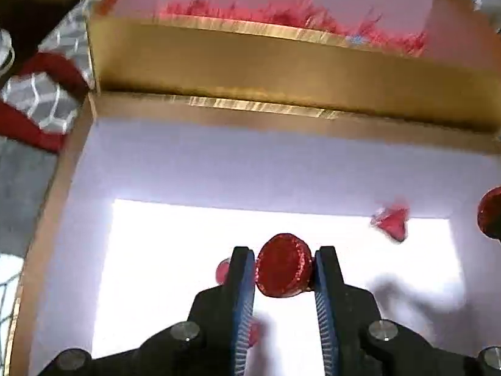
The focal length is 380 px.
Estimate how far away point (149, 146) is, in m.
0.192
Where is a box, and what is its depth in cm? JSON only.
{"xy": [159, 182], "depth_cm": 21.7}
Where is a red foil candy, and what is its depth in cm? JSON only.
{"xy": [285, 262], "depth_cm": 11.5}
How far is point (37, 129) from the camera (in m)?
0.247
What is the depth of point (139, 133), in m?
0.185
